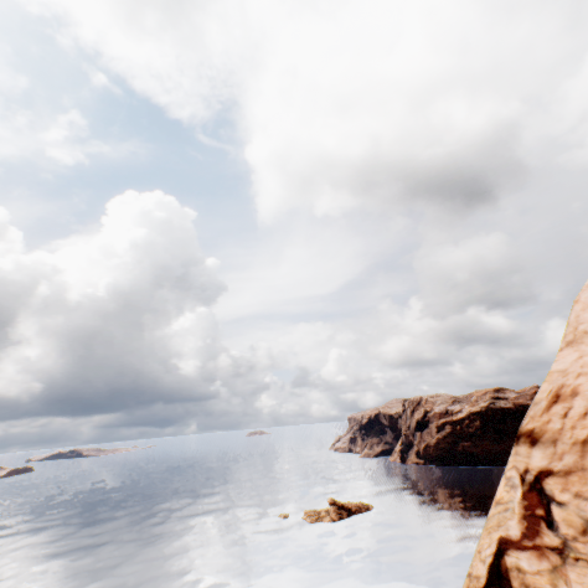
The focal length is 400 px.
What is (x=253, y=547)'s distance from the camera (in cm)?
4602

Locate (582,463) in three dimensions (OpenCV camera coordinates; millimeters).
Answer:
(23678, 13871, 30987)

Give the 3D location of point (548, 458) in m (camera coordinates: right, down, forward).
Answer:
(22.42, 14.41, 33.36)

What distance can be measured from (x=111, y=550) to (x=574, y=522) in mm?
51438

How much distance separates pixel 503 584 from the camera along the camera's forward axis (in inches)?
1060

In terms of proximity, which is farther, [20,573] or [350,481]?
[350,481]

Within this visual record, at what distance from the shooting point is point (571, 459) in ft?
104

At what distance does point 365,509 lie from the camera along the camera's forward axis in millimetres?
56400

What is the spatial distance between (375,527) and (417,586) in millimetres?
17152

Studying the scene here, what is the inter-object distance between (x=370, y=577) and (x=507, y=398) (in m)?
55.8

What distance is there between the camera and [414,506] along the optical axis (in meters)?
55.9

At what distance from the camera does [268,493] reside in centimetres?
7655

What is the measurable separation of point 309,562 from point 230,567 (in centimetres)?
813

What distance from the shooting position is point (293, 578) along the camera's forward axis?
119ft

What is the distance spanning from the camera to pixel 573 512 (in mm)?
30144

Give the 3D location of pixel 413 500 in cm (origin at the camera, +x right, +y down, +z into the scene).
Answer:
(1848, 3149, 5946)

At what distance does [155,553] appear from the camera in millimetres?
47875

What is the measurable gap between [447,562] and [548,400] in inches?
696

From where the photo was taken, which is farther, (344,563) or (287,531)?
(287,531)

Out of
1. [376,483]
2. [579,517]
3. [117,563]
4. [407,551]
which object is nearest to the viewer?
[579,517]

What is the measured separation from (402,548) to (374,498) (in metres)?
24.0

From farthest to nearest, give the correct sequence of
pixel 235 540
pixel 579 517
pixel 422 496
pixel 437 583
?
pixel 422 496
pixel 235 540
pixel 437 583
pixel 579 517

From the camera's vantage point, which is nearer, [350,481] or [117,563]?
[117,563]
